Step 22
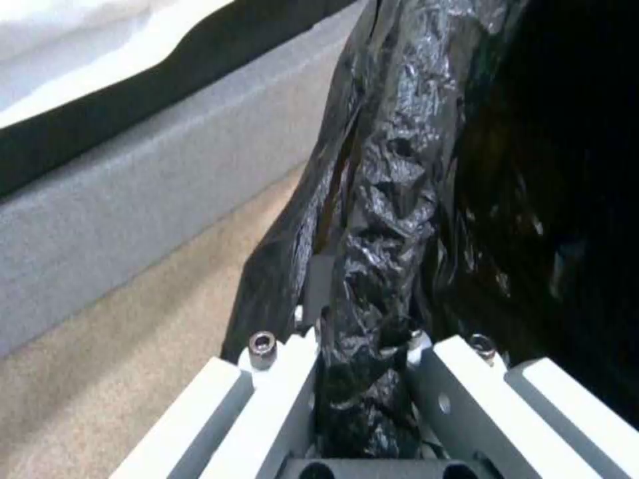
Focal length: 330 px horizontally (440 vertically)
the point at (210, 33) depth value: 339 mm
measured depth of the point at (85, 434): 368 mm
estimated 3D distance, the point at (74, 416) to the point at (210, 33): 361 mm
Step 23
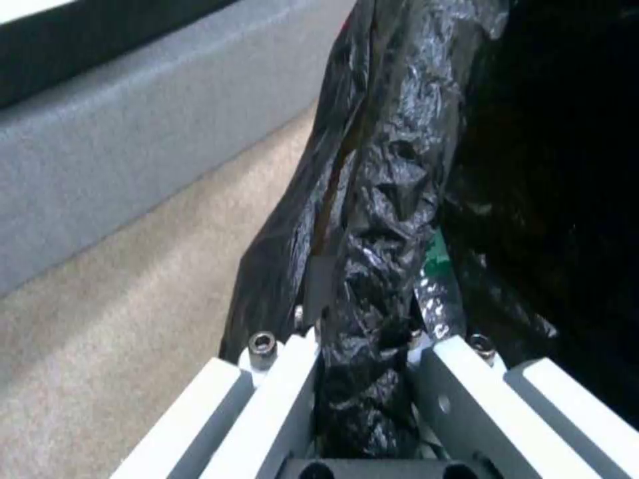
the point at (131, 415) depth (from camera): 360 mm
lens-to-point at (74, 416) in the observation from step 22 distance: 374 mm
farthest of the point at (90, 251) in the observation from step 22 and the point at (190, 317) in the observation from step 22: the point at (190, 317) in the observation from step 22
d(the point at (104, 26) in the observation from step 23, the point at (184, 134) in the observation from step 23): 142 mm
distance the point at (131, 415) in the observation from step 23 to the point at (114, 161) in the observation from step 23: 216 mm
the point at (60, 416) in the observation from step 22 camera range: 372 mm
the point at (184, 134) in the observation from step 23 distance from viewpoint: 423 mm
